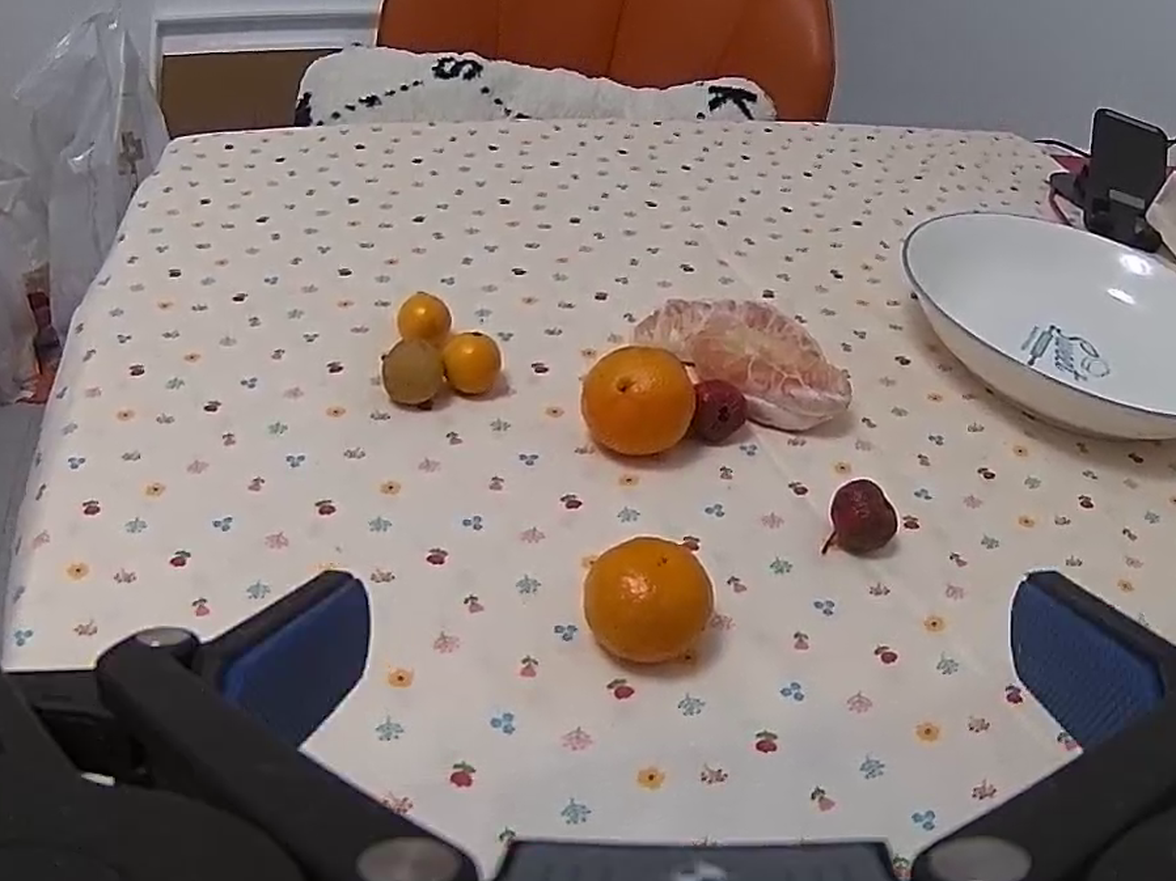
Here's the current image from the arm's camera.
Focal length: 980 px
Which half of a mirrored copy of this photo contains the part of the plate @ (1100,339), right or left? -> left
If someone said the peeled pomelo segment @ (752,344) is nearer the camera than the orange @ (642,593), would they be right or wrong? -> wrong
